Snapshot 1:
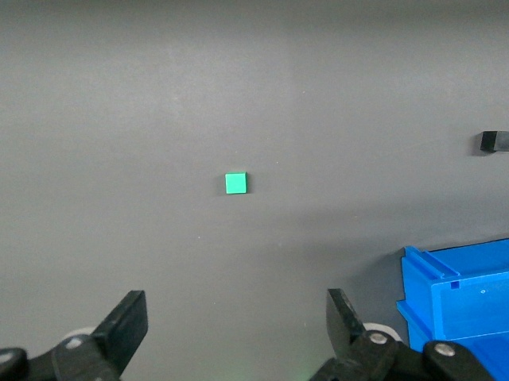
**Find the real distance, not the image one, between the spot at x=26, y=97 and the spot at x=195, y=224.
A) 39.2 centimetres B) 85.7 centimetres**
A

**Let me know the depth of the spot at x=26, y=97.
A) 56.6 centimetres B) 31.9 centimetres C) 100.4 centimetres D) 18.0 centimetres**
A

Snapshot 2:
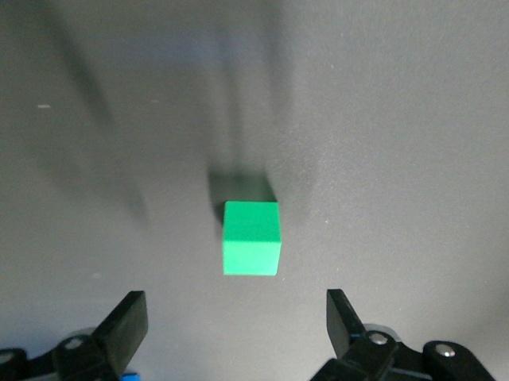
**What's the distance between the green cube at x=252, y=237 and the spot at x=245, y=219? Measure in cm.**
1.5 centimetres

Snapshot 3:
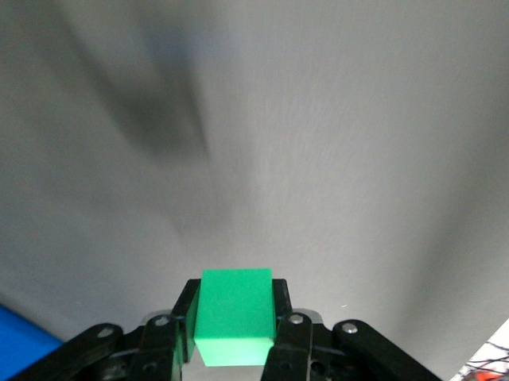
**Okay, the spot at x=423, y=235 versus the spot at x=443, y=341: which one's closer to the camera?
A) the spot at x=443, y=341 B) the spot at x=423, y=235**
B

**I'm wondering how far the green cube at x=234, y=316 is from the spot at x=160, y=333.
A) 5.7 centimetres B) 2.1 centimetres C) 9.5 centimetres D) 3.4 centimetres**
D

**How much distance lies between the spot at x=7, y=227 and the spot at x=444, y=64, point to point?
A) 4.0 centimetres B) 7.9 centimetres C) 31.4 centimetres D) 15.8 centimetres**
C

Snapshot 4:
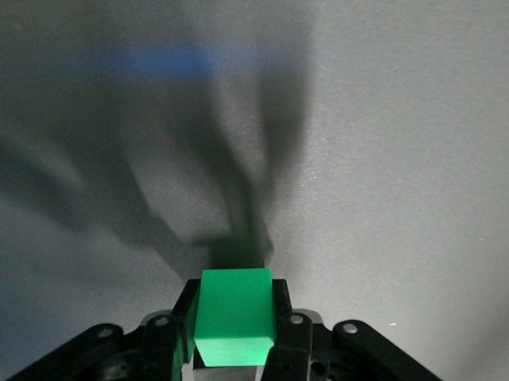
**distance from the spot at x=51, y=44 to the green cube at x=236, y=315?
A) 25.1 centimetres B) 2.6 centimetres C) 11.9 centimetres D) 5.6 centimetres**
C

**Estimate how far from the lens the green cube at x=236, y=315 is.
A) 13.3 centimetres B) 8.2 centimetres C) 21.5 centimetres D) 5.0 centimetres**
A

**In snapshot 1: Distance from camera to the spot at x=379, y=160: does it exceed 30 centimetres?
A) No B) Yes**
B

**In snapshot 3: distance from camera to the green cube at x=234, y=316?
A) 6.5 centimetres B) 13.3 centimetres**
B

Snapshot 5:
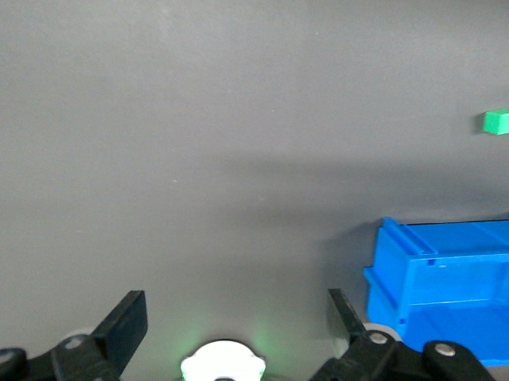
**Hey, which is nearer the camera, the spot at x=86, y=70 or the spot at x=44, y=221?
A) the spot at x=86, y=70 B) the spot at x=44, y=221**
A

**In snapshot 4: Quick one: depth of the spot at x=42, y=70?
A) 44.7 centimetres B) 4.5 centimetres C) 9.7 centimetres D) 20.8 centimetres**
C

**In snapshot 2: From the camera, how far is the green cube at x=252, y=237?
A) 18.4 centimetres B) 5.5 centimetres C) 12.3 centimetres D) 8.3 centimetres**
A

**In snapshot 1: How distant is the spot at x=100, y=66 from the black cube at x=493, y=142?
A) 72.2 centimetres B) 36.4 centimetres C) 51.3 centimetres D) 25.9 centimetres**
A

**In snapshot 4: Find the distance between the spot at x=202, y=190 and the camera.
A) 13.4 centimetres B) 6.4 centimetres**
A

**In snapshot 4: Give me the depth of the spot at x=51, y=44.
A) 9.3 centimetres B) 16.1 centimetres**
A

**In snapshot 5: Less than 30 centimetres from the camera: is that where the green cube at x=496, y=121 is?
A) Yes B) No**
B

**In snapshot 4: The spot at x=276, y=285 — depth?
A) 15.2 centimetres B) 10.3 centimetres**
A

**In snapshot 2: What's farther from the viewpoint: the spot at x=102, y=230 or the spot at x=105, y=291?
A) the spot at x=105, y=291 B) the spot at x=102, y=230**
A

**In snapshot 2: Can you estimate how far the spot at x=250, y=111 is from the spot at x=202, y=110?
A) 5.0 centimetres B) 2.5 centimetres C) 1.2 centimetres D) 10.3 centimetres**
B

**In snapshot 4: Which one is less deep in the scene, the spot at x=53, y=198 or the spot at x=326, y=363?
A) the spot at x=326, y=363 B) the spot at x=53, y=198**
A

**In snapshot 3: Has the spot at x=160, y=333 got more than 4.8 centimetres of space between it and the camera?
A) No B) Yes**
B

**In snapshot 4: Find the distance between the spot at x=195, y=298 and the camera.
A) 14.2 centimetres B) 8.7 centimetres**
A

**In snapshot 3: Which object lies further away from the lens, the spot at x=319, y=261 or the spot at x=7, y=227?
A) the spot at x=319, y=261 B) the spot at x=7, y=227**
A

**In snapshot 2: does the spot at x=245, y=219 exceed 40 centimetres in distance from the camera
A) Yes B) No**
B

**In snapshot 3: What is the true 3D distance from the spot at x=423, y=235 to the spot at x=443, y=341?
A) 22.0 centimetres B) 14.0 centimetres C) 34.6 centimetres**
C

